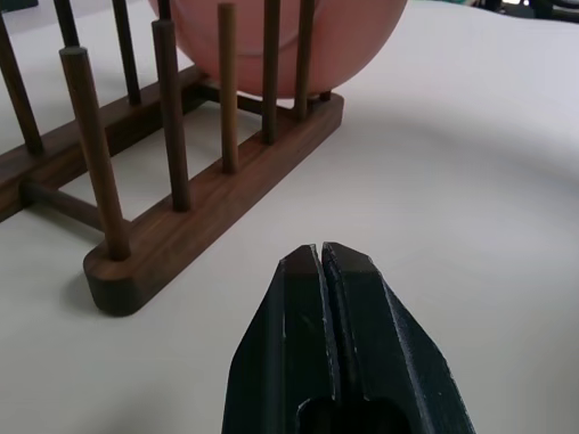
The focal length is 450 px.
nearer the camera? the pink plate located at (349, 2) or the spot at (160, 410)
The spot at (160, 410).
depth from camera for the spot at (138, 119)
0.272 m.
Answer this for the image: the spot at (202, 114) closer to the camera than the spot at (33, 190)?
No.
At what distance from the camera does the spot at (511, 267) appear?
0.207 m.
how far away is the spot at (530, 171) from the camera in this shot
0.276 m.
For this image, is the spot at (239, 189) less than 0.37 m away from the camera?
Yes.
